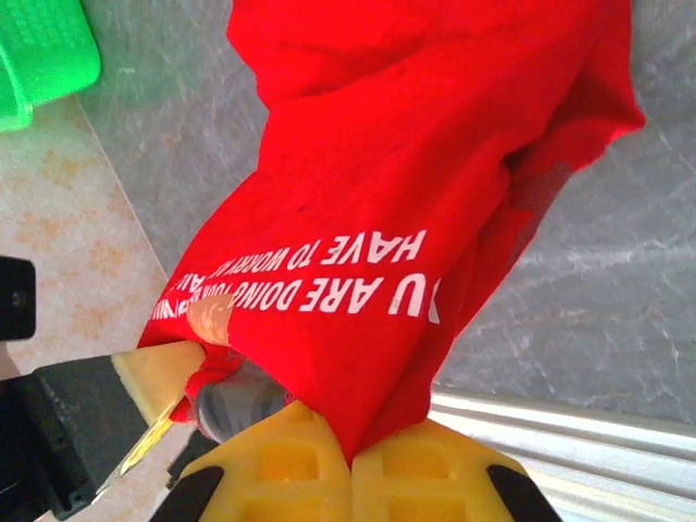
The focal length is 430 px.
closer to viewer the spot at (668,90) vs the spot at (380,278) - The spot at (380,278)
camera range to the spot at (566,266) - 0.23 metres
point-to-point distance the spot at (187,75)–the spot at (668,90) - 0.36 metres
camera range to the spot at (137,331) - 0.66 metres
distance the spot at (651,430) to the spot at (566,266) - 0.11 metres
